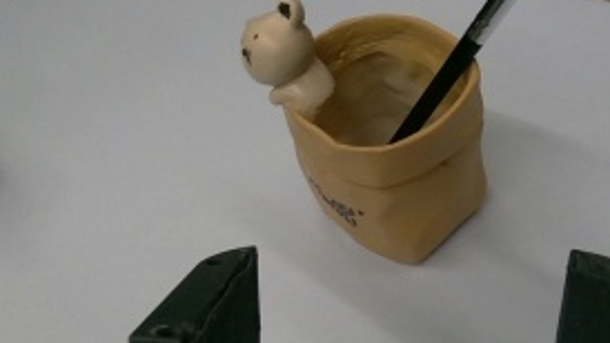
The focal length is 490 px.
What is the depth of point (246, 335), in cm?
8.9
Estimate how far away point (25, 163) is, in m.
0.34
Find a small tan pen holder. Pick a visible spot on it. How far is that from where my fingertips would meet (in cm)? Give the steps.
Where the fingertips would meet: pixel (400, 270), depth ≈ 11.2 cm
Small tan pen holder: pixel (399, 192), depth ≈ 17.5 cm
Forward = object depth - fingertip depth = 17.5 - 11.2 = 6.3 cm
Right of the fingertips ≈ 0.5 cm
Down from the fingertips ≈ -2.5 cm
Total distance = √(forward² + right² + down²) = √(6.3² + 0.5² + (-2.5)²) = 6.8 cm
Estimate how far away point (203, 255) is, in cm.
25.1
